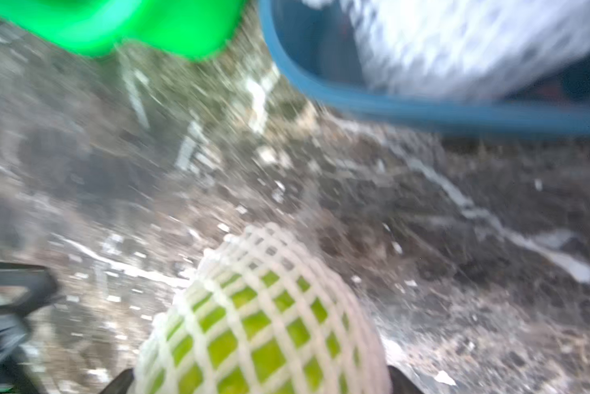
### Depth to the green basket at (178, 14), please. Measure in meters. Round it.
The depth is 0.15 meters.

### Where's the green basket at (178, 14) relative to the claw, left or right?
The green basket at (178, 14)? left.

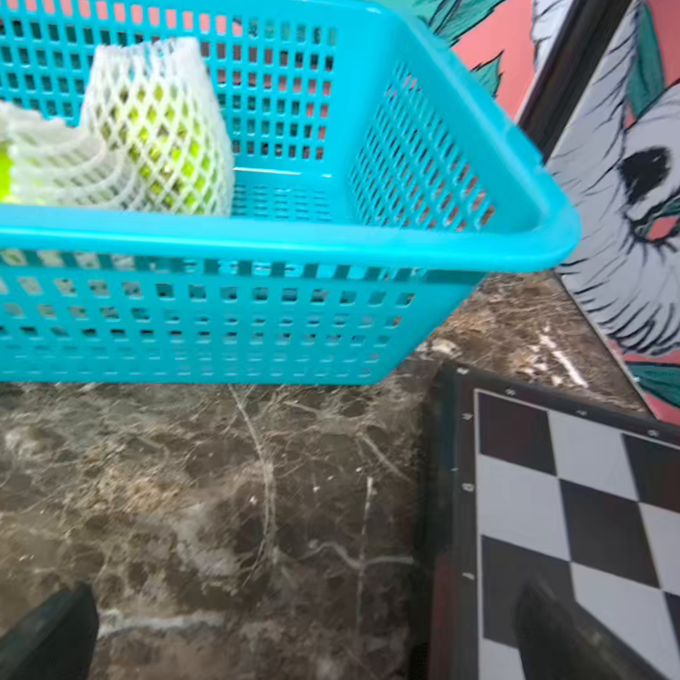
### Depth to the teal basket at (396, 194), please. Measure in meters. Round it.
The depth is 0.26 meters.

### Where's the teal basket at (396, 194) relative to the claw, left or right?
The teal basket at (396, 194)? right.

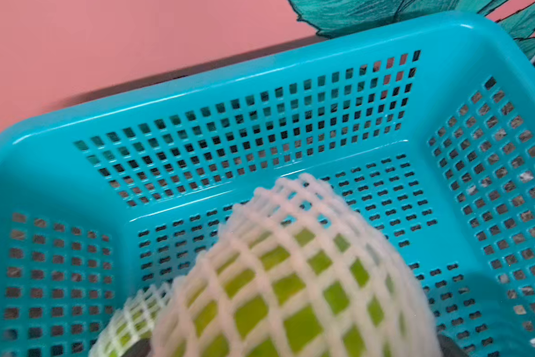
### Depth to the blue basket at (415, 111), please. Measure in meters. Round it.
The depth is 0.27 meters.

### Where's the blue basket at (415, 111) relative to the claw, left or right?
The blue basket at (415, 111)? right.

